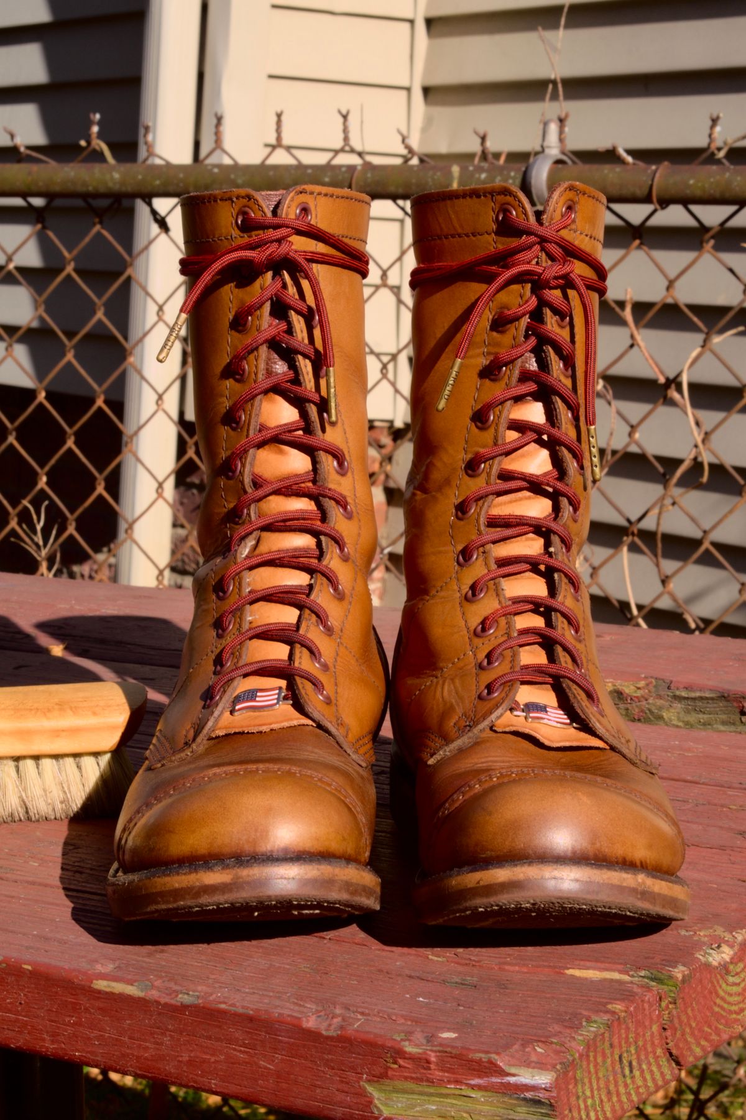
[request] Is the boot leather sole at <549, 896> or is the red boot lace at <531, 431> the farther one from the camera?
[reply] the red boot lace
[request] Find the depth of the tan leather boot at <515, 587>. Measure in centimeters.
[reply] 76.8 cm
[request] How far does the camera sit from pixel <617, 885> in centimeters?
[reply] 65.0 cm
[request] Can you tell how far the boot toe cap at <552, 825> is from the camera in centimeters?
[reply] 65.7 cm
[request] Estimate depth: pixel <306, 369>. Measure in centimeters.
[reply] 79.1 cm
